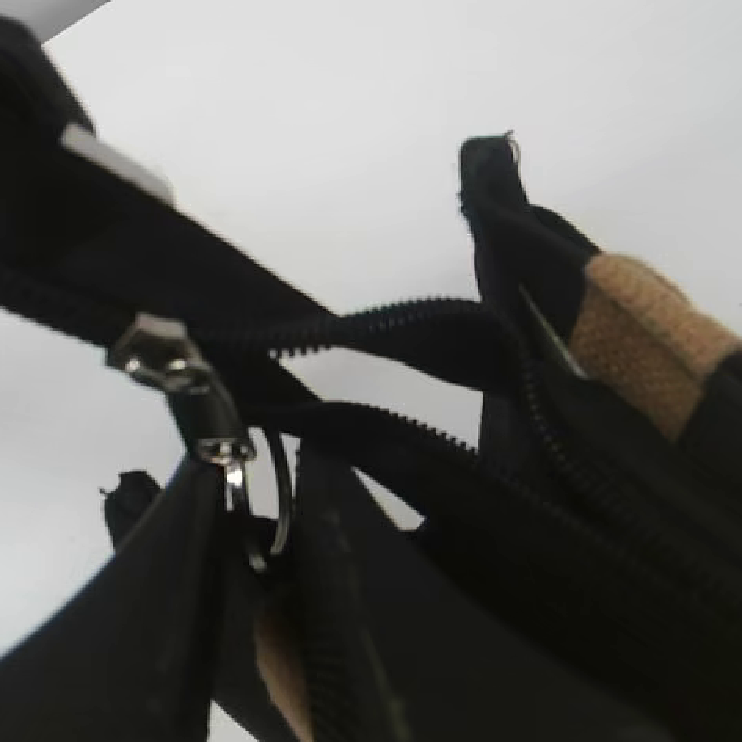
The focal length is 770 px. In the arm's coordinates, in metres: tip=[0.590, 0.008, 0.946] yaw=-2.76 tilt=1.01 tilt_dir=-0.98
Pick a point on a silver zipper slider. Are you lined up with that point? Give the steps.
Silver zipper slider: at (156, 355)
Spot straight below the gripper: (420, 677)
Error right in the picture ≈ -0.004 m
Error up in the picture ≈ 0.010 m
Picture right, in the arm's axes = (cos(yaw), sin(yaw)) = (cos(-2.76), sin(-2.76)) = (-0.928, -0.372)
Picture up, in the arm's axes = (-sin(yaw), cos(yaw)) = (0.372, -0.928)
Move = error right * picture right + error up * picture up = -0.004 * (-0.928, -0.372) + 0.010 * (0.372, -0.928) = (0.007, -0.008) m
Goal = tip + move = (0.590, 0.008) + (0.007, -0.008) = (0.597, 0.000) m
Length of the move = sqrt(0.007^2 + (-0.008)^2) = 0.011 m
Lined up (within 0.02 m)? 0.011 < 0.02, so yes
